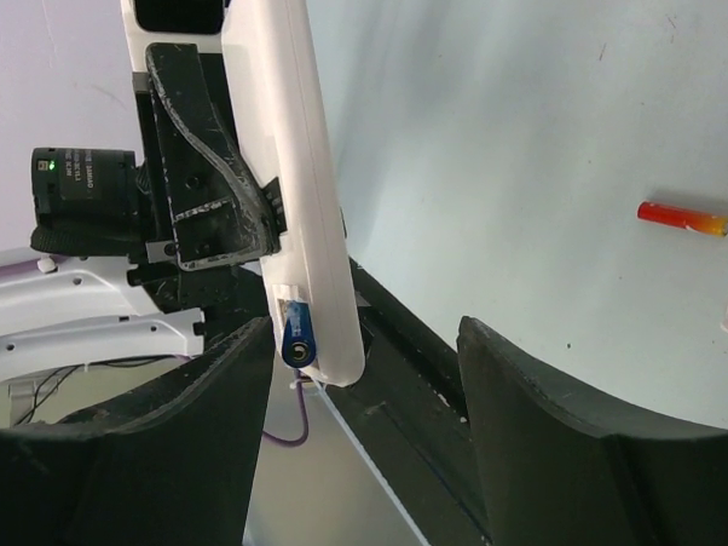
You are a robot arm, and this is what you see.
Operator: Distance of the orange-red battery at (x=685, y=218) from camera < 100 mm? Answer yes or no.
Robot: no
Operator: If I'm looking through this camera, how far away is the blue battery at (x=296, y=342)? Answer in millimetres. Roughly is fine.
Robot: 143 mm
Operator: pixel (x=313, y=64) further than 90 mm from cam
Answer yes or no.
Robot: yes
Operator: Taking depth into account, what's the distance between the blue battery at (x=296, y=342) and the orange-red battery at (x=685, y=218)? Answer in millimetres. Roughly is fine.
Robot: 218 mm
